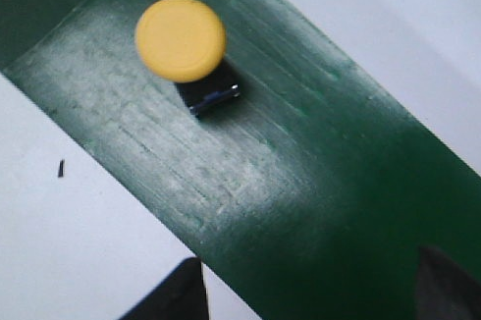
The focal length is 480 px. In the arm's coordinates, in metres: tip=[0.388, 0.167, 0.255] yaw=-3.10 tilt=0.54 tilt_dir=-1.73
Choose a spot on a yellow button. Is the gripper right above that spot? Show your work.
Yellow button: pixel (180, 32)
Where the gripper would land: (284, 263)
Gap right in the image ≈ -0.044 m
Gap up in the image ≈ 0.094 m
Image right, in the arm's axes = (cos(yaw), sin(yaw)) = (cos(-3.10), sin(-3.10)) = (-0.999, -0.042)
Image up, in the arm's axes = (-sin(yaw), cos(yaw)) = (0.042, -0.999)
Move = gap right * image right + gap up * image up = -0.044 * (-0.999, -0.042) + 0.094 * (0.042, -0.999) = (0.048, -0.092) m
New position = tip + move = (0.388, 0.167) + (0.048, -0.092) = (0.436, 0.075) m
Length of the move = sqrt(0.048^2 + (-0.092)^2) = 0.104 m
Lined up (within 0.02 m)? 0.104 >= 0.02, so no
